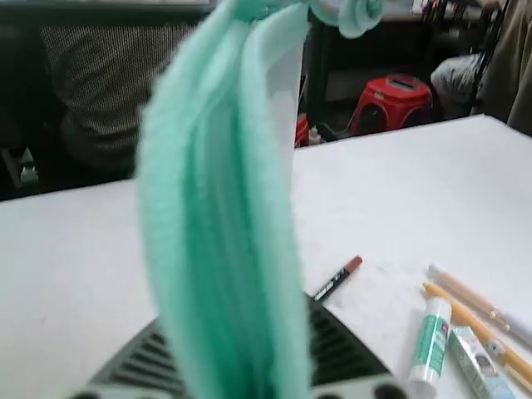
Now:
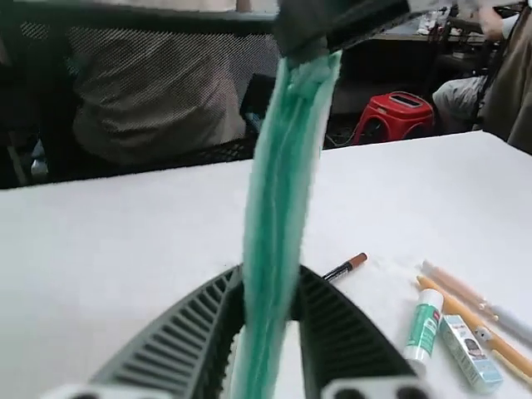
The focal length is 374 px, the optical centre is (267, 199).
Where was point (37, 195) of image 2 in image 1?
[16, 212]
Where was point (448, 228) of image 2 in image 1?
[453, 226]
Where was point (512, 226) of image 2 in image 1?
[520, 220]
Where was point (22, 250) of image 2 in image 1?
[0, 275]
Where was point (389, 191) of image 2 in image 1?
[389, 188]
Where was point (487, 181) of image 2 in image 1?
[491, 171]
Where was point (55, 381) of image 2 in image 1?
out of view
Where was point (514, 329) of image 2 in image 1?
[527, 338]
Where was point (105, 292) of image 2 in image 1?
[88, 318]
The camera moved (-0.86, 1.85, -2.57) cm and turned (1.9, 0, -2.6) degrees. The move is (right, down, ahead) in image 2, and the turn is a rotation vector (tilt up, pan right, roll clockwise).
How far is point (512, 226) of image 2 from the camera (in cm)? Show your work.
Same point in image 1: (520, 220)
Lens distortion: small
Without the rotation = (520, 220) rotated by (-1.9, 0, 2.6) degrees = (519, 244)
Shift in y = 244 - 226 = 18 px
Pixels from centre = 244 - 199 = 45 px
Depth = (focal length · move down - pixels from centre · move ahead) / shift = (374 · 1.85 - 45 · (-2.57)) / 18 = (691.9 - (-115.65)) / 18 = 807.55 / 18 = 44.9 cm
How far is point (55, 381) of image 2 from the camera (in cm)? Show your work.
Same point in image 1: out of view, so can't triangulate
Estimated depth ≈ 25.5 cm
